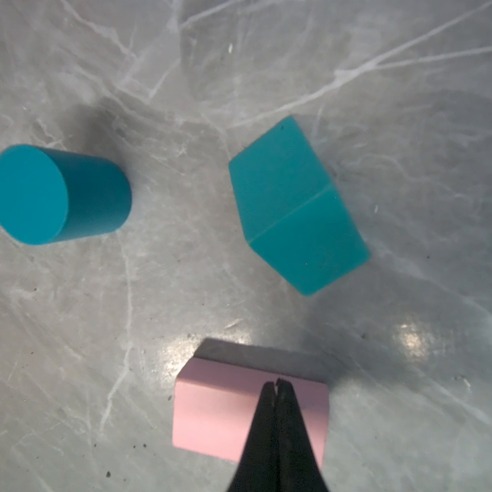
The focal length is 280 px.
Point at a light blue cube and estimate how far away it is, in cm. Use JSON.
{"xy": [301, 233], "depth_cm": 8.4}
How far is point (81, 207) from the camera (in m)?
0.09
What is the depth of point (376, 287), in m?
0.11
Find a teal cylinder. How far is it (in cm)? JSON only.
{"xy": [60, 195], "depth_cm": 8.6}
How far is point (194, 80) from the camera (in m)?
0.10
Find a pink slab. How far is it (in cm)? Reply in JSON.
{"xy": [216, 388], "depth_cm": 10.5}
